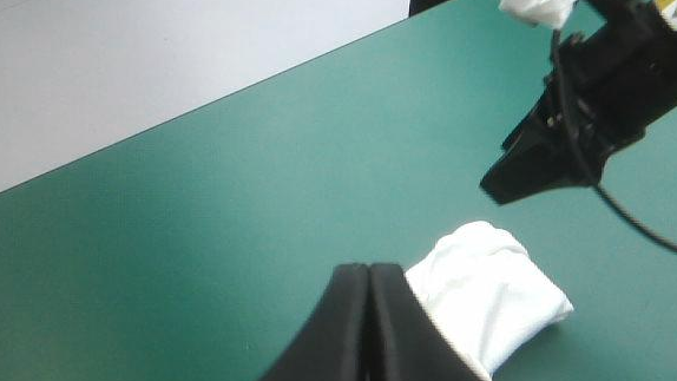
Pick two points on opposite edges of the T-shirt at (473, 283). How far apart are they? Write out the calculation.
True size ≈ 11.3 cm
Opposite edges: (436, 244), (527, 340)
Size in pixels = sqrt((527 - 436)^2 + (340 - 244)^2) = 132 px
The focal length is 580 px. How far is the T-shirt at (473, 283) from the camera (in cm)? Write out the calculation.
Depth = focal length * true size / size in pixels = 580 * 11.3 / 132 = 49.7 cm
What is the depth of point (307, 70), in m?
0.719
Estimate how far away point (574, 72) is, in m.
0.371
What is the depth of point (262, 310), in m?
0.543
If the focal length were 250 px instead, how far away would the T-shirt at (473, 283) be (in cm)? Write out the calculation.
Depth = focal length * true size / size in pixels = 250 * 11.3 / 132 = 21.4 cm
